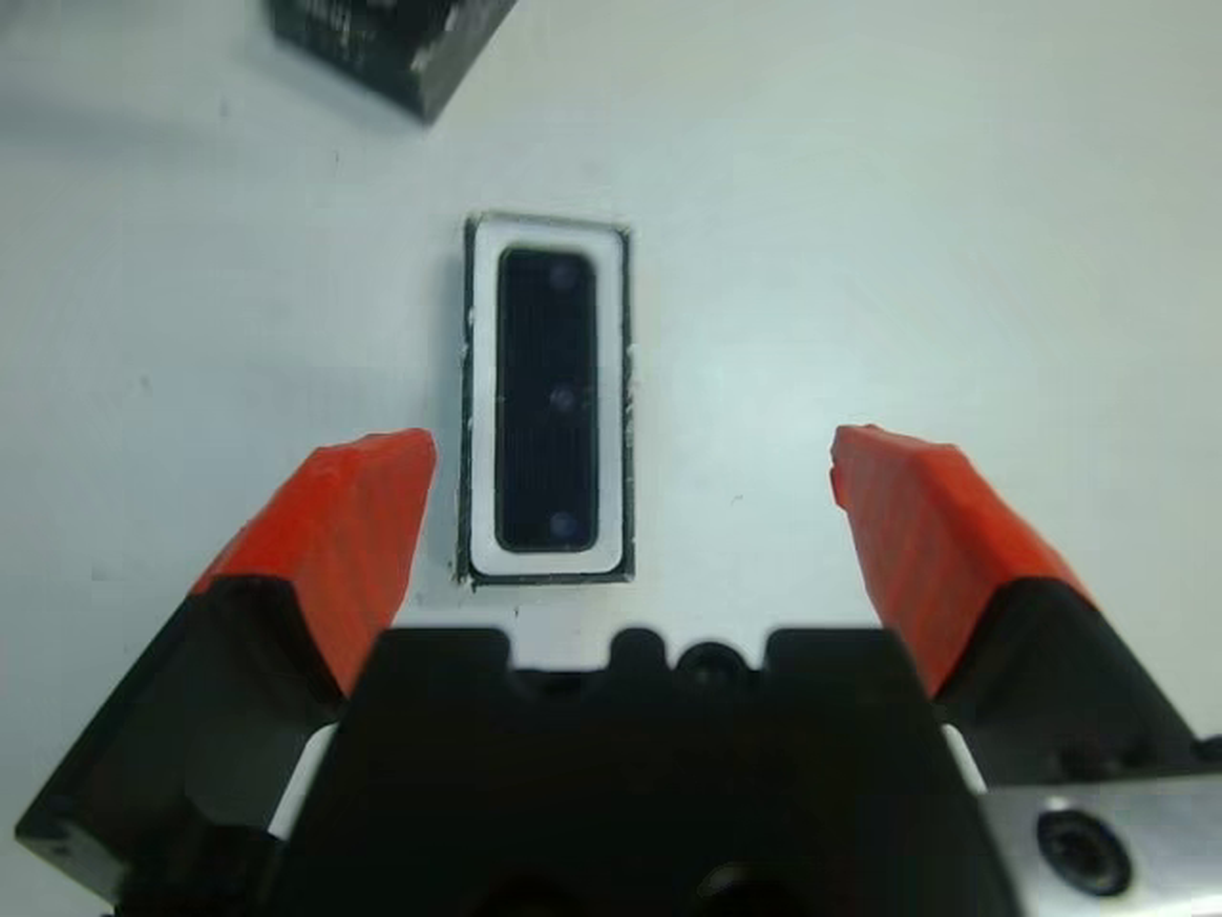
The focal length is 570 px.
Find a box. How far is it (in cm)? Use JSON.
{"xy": [480, 384], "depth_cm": 16.1}
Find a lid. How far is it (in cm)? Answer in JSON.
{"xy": [384, 39], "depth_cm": 15.9}
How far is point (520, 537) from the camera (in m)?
0.158
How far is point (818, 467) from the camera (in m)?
0.204
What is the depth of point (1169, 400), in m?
0.245
